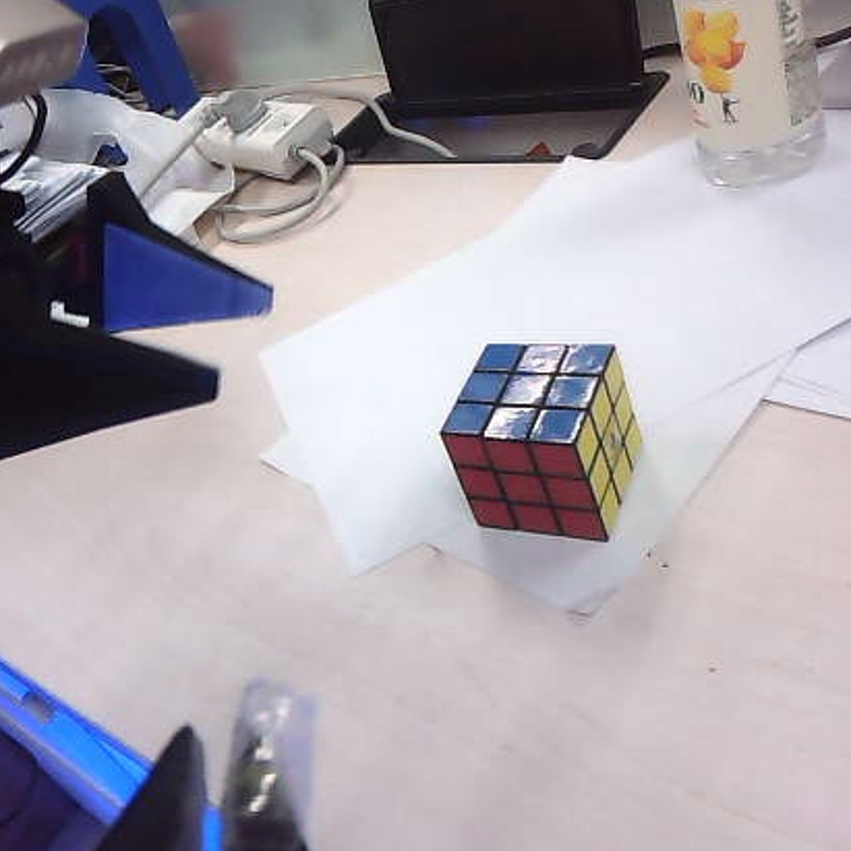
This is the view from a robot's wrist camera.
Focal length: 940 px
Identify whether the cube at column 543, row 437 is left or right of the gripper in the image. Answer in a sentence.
The side of the gripper that the cube at column 543, row 437 is on is the right.
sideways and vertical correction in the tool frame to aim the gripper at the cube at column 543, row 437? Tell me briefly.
Shift 0.095 metres to the right and 0.126 metres down.
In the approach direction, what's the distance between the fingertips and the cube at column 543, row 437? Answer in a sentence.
Along the tool axis, the cube at column 543, row 437 sits beyond the tool tip by 0.232 metres.
